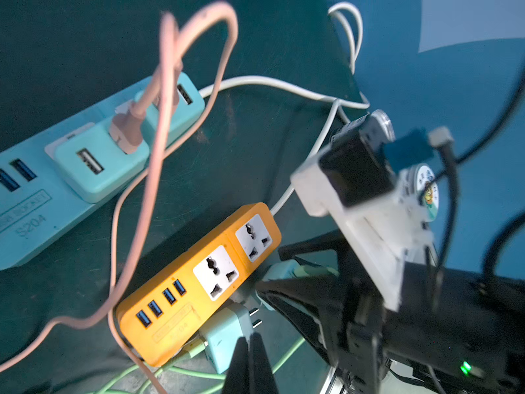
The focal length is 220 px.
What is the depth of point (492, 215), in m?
0.426
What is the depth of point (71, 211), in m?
0.138
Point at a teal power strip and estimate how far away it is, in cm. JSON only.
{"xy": [7, 218], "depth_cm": 12.3}
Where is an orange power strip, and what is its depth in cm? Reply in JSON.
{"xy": [196, 286], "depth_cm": 17.9}
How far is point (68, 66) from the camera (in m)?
0.165
